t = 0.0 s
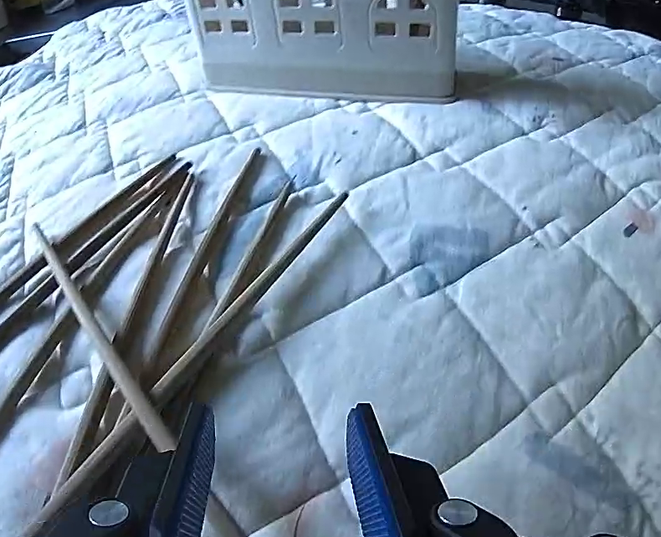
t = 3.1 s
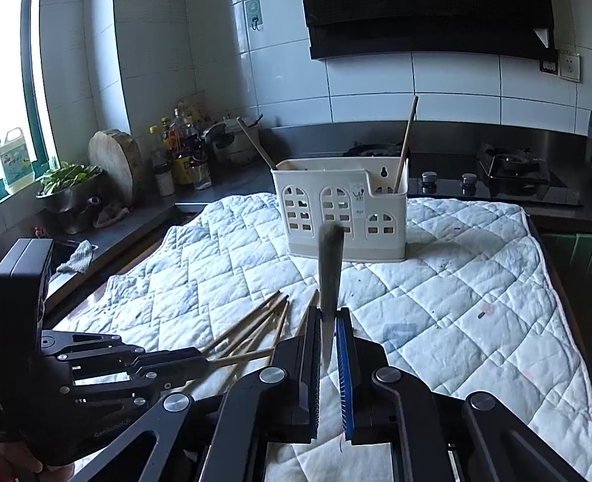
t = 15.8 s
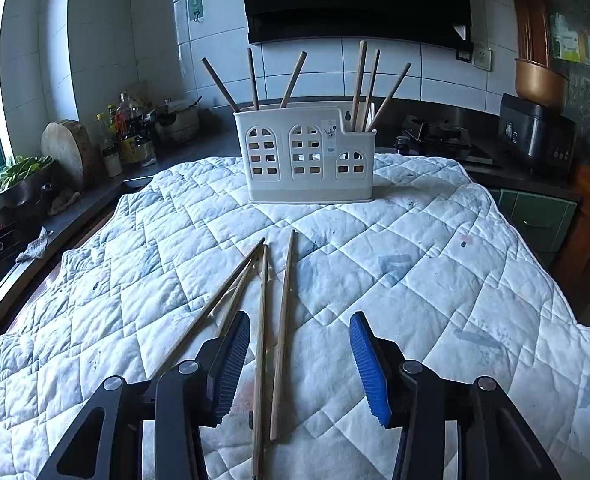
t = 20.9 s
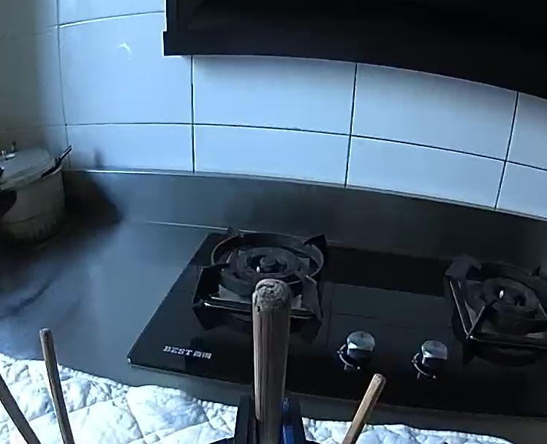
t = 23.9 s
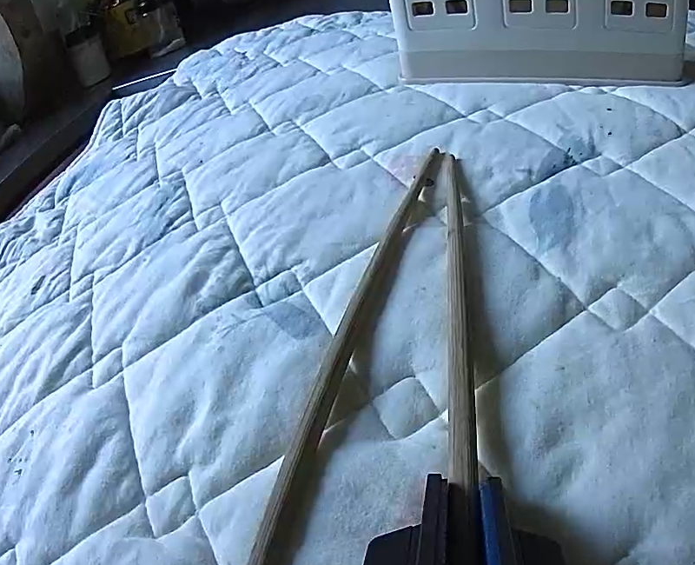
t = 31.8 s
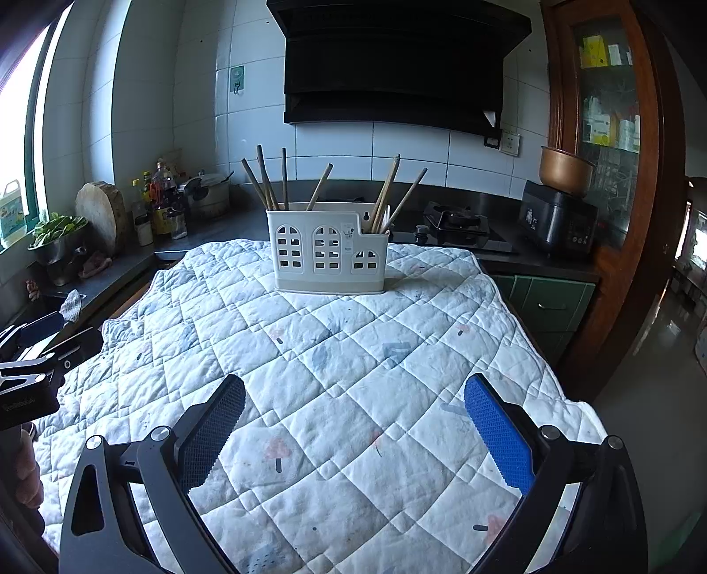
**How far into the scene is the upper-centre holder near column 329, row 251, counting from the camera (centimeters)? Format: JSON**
{"value_cm": 42.4}

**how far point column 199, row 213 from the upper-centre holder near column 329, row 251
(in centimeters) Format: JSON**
{"value_cm": 85.6}

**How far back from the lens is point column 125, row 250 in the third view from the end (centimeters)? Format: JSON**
{"value_cm": 88.6}

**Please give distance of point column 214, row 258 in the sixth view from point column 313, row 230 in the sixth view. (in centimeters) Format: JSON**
{"value_cm": 33.4}

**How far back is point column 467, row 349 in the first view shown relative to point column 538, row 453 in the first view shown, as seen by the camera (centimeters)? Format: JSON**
{"value_cm": 3.3}

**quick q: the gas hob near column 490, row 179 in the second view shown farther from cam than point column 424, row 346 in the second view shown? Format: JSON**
{"value": true}

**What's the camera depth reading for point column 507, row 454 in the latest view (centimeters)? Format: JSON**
{"value_cm": 6.4}

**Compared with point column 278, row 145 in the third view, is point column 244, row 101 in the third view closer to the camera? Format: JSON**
{"value": false}

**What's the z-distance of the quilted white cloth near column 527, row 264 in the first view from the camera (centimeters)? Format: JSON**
{"value_cm": 22.8}

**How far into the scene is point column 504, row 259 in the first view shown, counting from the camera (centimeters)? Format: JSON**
{"value_cm": 23.1}

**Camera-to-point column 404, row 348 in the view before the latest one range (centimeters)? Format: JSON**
{"value_cm": 16.6}

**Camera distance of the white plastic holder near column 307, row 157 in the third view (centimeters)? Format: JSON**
{"value_cm": 35.0}

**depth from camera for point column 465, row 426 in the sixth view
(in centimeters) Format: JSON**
{"value_cm": 24.0}

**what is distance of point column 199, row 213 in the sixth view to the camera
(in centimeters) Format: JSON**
{"value_cm": 96.3}

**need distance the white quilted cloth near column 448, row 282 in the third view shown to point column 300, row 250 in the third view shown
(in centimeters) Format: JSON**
{"value_cm": 16.7}

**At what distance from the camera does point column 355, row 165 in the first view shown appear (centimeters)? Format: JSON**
{"value_cm": 28.8}

